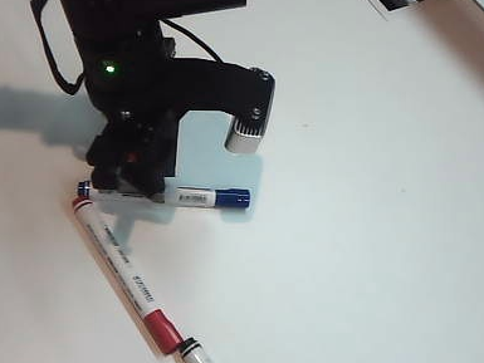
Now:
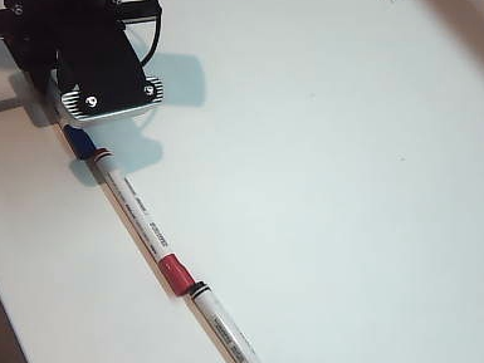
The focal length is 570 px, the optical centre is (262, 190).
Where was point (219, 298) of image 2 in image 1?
[210, 355]
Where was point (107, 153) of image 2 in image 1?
[87, 202]
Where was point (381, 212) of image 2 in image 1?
[382, 249]
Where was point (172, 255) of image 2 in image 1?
[159, 311]
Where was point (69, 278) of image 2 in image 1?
[49, 342]
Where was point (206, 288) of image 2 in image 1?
[197, 345]
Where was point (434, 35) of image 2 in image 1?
[431, 54]
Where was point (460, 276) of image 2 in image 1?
[469, 315]
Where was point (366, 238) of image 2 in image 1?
[367, 278]
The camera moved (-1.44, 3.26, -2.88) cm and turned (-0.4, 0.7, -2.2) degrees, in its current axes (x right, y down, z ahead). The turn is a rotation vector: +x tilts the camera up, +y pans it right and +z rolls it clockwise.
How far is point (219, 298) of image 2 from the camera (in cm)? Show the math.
In image 1: (210, 355)
Lens distortion: small
Without the rotation = (210, 355) rotated by (0.4, -0.7, 2.2) degrees = (197, 349)
Shift in y = 349 - 298 = 51 px
Pixels from centre = 349 - 190 = 159 px
Depth = (focal length * move down - pixels from centre * move ahead) / shift = (570 * 3.26 - 159 * (-2.88)) / 51 = (1858.2 - (-457.92)) / 51 = 2316.12 / 51 = 45.4 cm
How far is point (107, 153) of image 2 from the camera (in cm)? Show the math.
In image 1: (87, 202)
Lens distortion: small
Without the rotation = (87, 202) rotated by (0.4, -0.7, 2.2) degrees = (79, 191)
Shift in y = 191 - 153 = 38 px
Pixels from centre = 191 - 190 = 1 px
Depth = (focal length * move down - pixels from centre * move ahead) / shift = (570 * 3.26 - 1 * (-2.88)) / 38 = (1858.2 - (-2.88)) / 38 = 1861.08 / 38 = 49.0 cm
